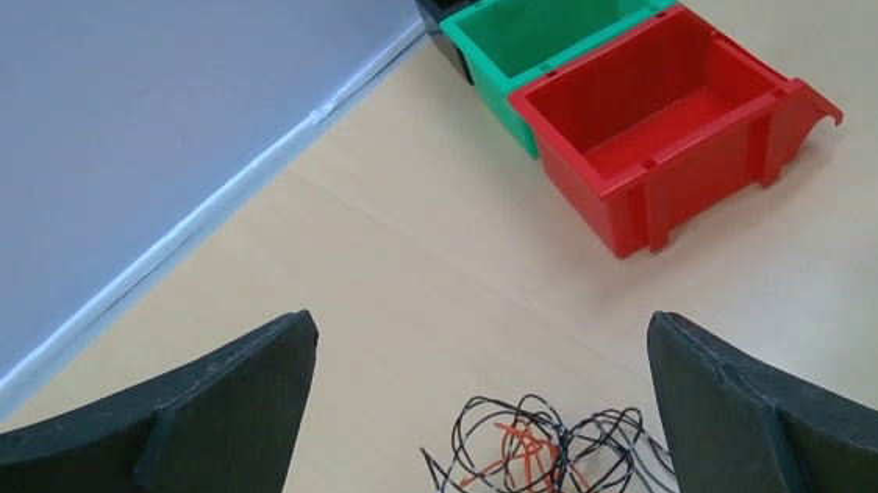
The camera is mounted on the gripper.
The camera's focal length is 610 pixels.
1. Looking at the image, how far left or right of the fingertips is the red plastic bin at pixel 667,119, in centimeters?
right 13.2 centimeters
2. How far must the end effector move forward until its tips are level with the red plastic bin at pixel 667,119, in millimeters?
~295 millimeters
